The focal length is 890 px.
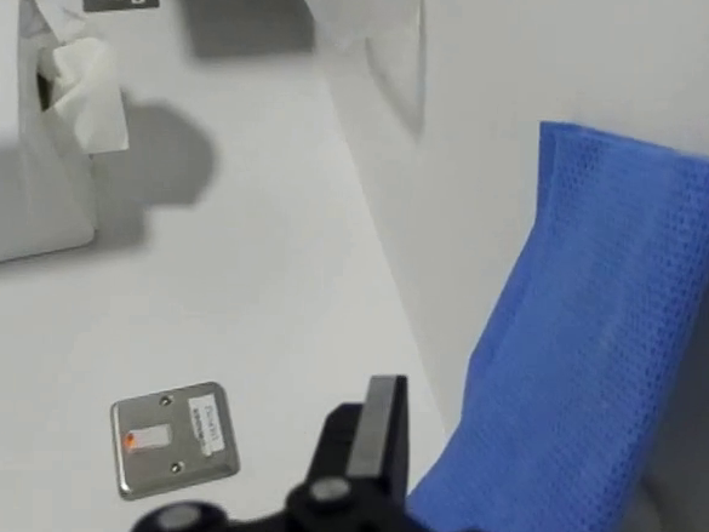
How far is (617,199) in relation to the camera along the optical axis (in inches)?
12.53

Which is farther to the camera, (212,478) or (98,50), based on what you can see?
(98,50)

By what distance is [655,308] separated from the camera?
10.76 inches

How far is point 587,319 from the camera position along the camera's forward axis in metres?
0.316

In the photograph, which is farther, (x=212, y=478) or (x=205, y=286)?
(x=205, y=286)

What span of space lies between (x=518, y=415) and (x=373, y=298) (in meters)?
0.426

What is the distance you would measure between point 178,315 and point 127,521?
18.5 cm

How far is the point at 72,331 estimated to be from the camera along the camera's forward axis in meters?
0.763

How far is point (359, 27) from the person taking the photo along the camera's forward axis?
0.624m

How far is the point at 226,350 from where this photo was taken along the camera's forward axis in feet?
2.434

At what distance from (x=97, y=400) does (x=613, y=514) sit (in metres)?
0.522

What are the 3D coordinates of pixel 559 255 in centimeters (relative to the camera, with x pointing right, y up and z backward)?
(8.3, 0.5, -35.1)

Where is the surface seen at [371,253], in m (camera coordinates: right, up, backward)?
(0.017, 0.011, -0.802)

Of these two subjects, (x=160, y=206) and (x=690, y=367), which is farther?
(x=160, y=206)

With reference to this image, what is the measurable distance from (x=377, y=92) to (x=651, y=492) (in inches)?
17.69

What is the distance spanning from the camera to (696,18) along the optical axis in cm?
27.7

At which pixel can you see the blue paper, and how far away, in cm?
(581, 354), 31.5 cm

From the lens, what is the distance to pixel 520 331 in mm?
364

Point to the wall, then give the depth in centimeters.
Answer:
[6,377], 73.5 centimeters
